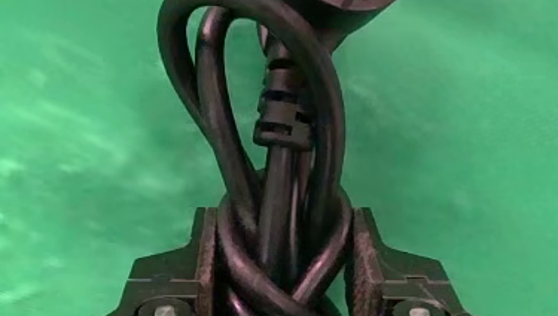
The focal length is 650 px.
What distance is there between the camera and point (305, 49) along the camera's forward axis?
141 mm

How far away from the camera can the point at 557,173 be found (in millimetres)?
239

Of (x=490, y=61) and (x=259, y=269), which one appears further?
(x=490, y=61)

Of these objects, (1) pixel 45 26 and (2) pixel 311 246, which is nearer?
(2) pixel 311 246

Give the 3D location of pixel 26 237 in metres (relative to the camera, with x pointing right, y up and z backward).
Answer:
(-0.089, -0.028, -0.221)

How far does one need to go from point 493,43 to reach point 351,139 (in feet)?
0.195

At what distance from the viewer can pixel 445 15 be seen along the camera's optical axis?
0.232 m

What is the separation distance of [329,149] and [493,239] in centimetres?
11.5

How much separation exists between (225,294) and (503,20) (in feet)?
0.487

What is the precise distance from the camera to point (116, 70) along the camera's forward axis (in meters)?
0.222

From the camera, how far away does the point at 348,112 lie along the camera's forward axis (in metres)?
0.230

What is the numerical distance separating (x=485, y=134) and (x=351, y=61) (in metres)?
0.055

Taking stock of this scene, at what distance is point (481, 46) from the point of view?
23.4 centimetres

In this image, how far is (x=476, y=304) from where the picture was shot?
0.237 metres

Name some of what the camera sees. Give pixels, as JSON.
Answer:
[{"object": "cord", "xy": [277, 236]}]

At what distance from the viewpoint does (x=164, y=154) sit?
0.225 metres

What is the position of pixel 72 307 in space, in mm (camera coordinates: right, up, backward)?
(-74, -53, -223)
